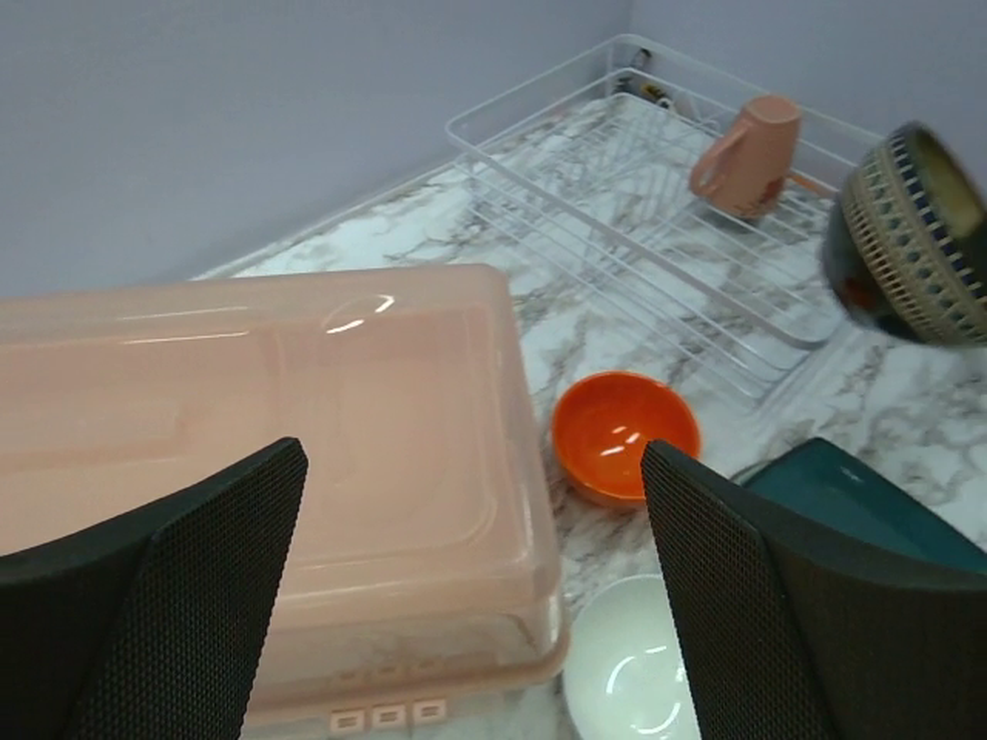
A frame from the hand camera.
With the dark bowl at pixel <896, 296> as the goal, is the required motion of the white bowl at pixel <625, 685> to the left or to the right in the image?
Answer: right
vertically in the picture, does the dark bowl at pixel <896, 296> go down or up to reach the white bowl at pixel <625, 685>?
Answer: down
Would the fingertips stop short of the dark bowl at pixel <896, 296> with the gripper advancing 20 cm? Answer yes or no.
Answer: no
